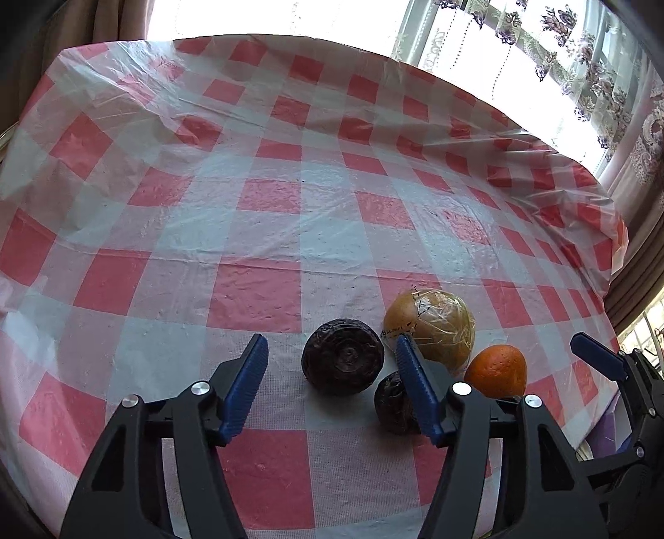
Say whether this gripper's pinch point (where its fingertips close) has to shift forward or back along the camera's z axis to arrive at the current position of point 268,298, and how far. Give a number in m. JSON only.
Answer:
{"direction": "forward", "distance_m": 0.026}

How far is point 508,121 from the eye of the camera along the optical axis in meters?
0.439

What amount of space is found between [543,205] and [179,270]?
0.632m

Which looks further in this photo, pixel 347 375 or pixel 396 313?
pixel 396 313

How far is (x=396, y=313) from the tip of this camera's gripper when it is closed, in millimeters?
45

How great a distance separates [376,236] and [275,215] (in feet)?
0.294

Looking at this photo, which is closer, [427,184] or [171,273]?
[171,273]

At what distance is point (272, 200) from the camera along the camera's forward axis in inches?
8.79

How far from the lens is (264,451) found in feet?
0.325

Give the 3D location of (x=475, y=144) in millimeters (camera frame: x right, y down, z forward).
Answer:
(302, -277, 432)

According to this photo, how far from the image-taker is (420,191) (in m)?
0.309

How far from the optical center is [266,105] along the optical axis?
325 millimetres

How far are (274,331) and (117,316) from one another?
10.6 centimetres

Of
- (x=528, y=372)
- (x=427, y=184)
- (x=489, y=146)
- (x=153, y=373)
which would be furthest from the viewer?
(x=489, y=146)

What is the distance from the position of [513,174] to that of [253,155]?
52.5 cm

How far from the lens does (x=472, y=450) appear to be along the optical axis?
48 millimetres

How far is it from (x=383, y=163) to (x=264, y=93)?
0.225 m

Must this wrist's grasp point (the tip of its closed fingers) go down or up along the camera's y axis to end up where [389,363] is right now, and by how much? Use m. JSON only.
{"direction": "down", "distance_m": 0.019}

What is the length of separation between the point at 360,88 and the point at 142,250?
448mm

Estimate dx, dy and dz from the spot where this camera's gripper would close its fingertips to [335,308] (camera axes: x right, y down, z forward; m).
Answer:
(0.002, -0.013, 0.033)

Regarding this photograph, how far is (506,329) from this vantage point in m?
0.187

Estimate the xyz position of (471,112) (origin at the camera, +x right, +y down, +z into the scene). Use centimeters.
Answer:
(31.2, -36.7, 43.1)

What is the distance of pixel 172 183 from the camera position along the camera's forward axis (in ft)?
0.689

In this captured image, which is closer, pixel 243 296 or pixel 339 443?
pixel 339 443

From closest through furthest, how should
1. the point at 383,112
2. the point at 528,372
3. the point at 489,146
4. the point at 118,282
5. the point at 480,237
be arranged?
the point at 118,282, the point at 528,372, the point at 480,237, the point at 383,112, the point at 489,146

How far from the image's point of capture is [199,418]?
0.058m

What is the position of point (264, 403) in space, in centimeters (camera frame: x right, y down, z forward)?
(-3.5, 6.5, 11.6)
